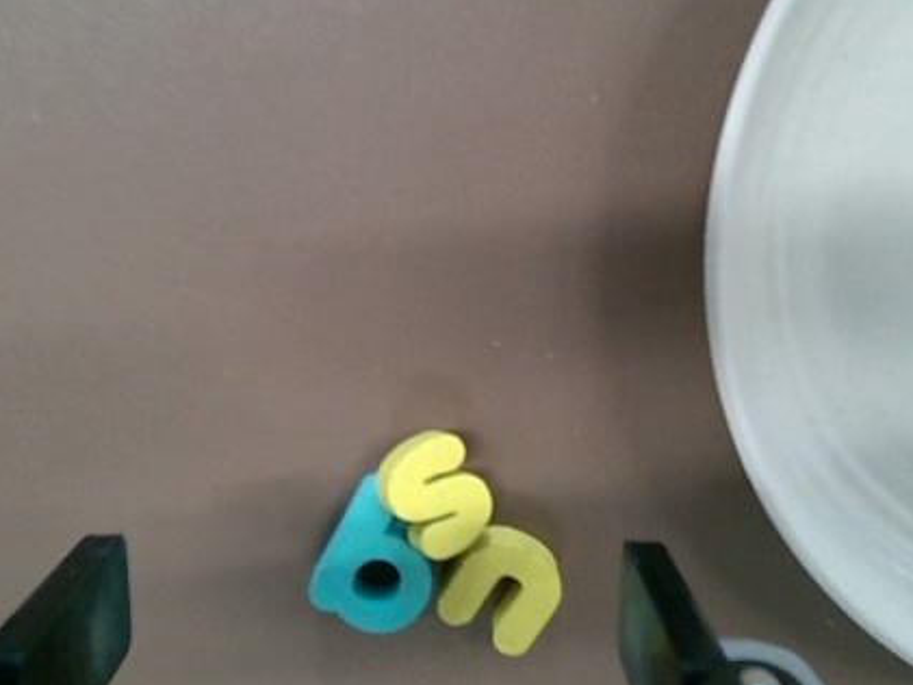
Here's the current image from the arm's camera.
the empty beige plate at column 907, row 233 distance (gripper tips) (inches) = 4.8
